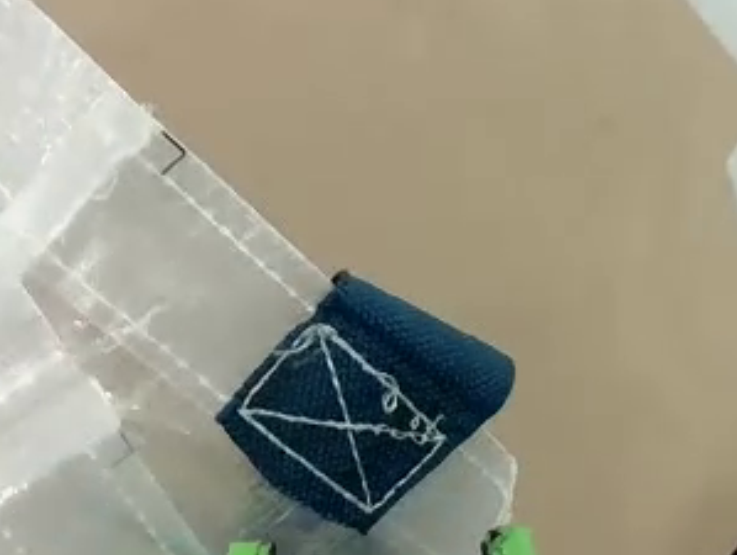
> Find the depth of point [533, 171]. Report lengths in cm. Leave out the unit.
54.0
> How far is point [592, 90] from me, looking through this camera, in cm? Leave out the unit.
60.4
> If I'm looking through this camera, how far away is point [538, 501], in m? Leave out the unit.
0.453
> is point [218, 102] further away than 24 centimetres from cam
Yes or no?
Yes.
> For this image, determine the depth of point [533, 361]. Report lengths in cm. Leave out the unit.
48.4
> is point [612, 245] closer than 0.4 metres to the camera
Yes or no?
No.
